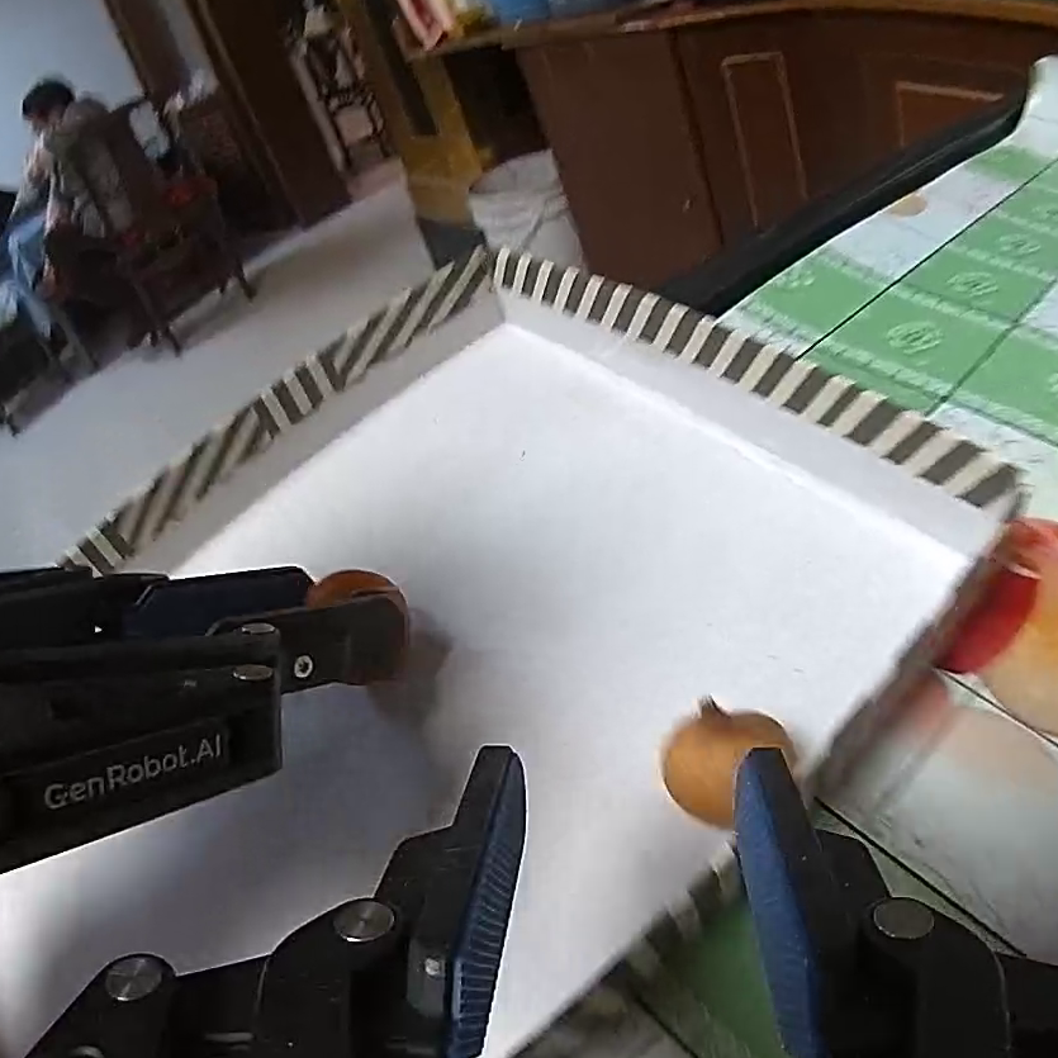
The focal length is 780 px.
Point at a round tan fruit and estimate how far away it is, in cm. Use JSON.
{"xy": [698, 758], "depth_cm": 15.7}
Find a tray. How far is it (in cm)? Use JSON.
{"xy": [621, 512], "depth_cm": 23.3}
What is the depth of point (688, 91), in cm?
114.8
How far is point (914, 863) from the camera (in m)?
0.154
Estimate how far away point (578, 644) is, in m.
0.206
